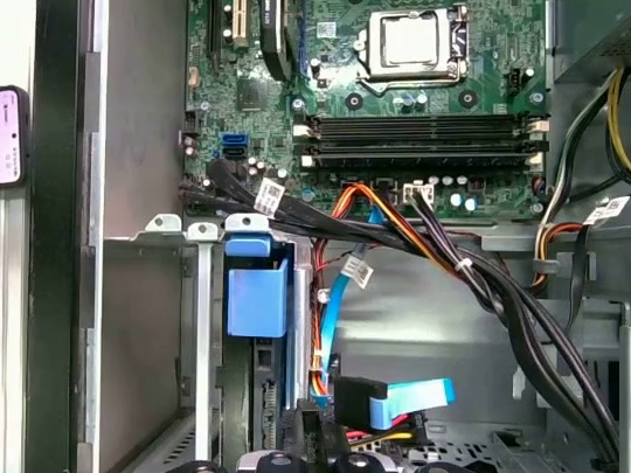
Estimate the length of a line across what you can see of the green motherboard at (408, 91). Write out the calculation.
Actual span ≈ 24.3 cm
Edges: (187, 91), (546, 91)
Span in pixels = 546 - 187 = 359 px
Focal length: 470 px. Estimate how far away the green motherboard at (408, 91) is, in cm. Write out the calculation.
Distance = focal length · actual span / span in pixels = 470 · 24.3 / 359 = 31.8 cm
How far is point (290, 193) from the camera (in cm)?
32.0
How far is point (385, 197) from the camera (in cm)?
27.0
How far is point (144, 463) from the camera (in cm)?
24.0
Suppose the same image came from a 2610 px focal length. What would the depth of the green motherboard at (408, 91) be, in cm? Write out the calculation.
Distance = focal length · actual span / span in pixels = 2610 · 24.3 / 359 = 176.7 cm
